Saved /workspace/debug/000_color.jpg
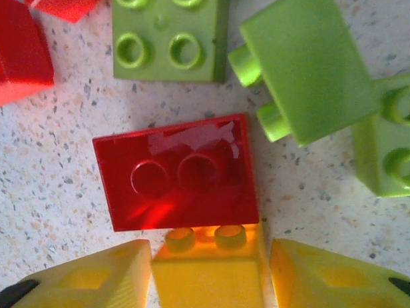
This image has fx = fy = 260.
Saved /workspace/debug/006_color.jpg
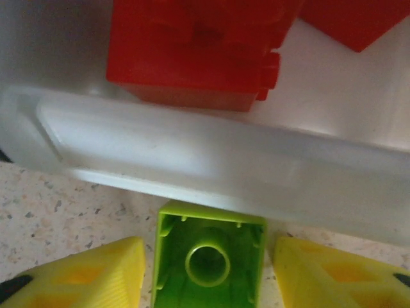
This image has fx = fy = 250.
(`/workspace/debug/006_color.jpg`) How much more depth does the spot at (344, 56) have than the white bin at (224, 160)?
Just about 3.3 cm.
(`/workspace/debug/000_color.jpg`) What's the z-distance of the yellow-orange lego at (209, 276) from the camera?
Estimated at 7.2 cm.
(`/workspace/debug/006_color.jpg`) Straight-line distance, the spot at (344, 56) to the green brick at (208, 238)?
Best guess: 7.7 cm.
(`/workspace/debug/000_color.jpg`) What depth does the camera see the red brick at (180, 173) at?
About 7.8 cm.
